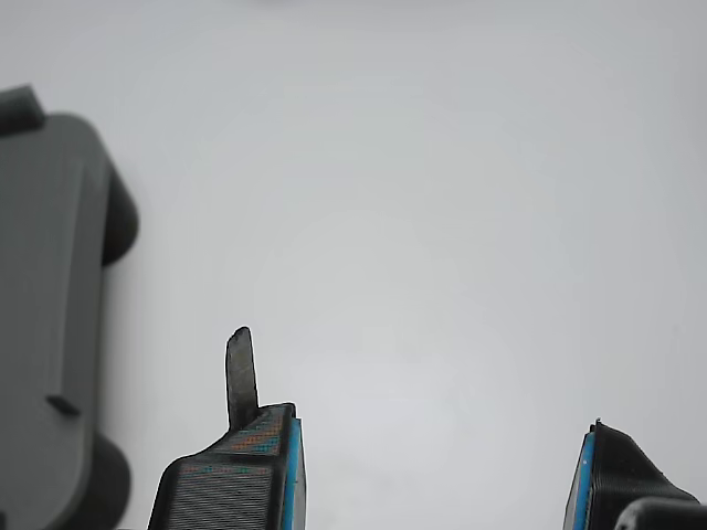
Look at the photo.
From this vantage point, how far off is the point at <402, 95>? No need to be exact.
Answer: 36 cm
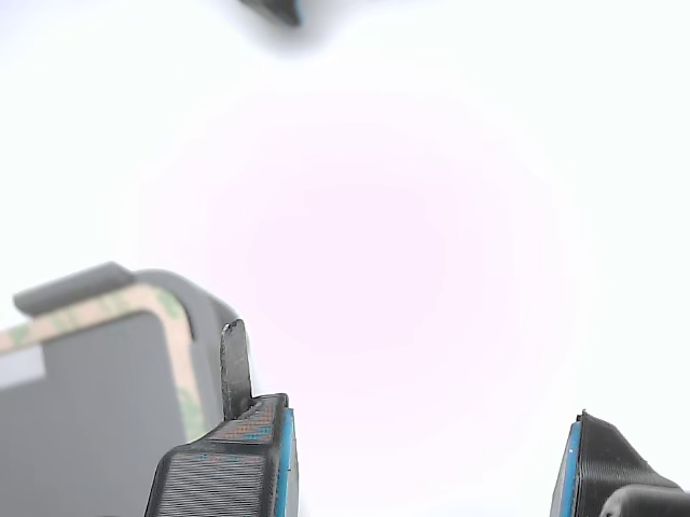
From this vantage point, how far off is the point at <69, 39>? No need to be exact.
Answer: 41 cm
